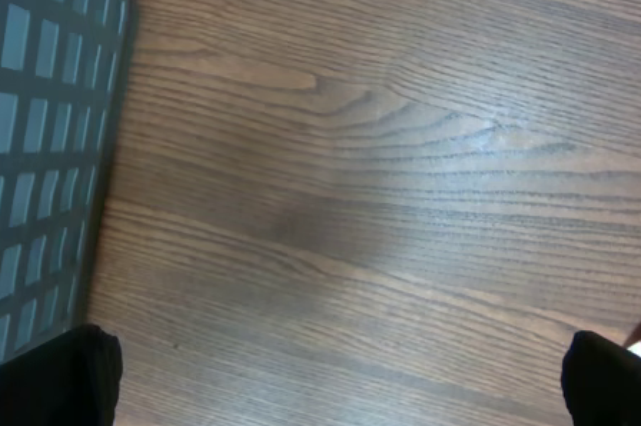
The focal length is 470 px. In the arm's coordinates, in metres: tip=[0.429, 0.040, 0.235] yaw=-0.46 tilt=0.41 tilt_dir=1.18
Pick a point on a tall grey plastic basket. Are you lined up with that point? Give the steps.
Tall grey plastic basket: pixel (5, 10)
Spot straight below the gripper: (343, 219)
Offset right in the picture ≈ -0.140 m
Offset up in the picture ≈ 0.100 m
Picture right, in the arm's axes = (cos(yaw), sin(yaw)) = (cos(-0.46), sin(-0.46)) = (0.896, -0.444)
Picture up, in the arm's axes = (-sin(yaw), cos(yaw)) = (0.444, 0.896)
Move = offset right × picture right + offset up × picture up = -0.140 × (0.896, -0.444) + 0.100 × (0.444, 0.896) = (-0.081, 0.152) m
Goal = tip + move = (0.429, 0.040) + (-0.081, 0.152) = (0.348, 0.192) m
Length of the move = √((-0.081)² + 0.152²) = 0.172 m
Lined up (within 0.02 m)? 0.172 ≥ 0.02, so no
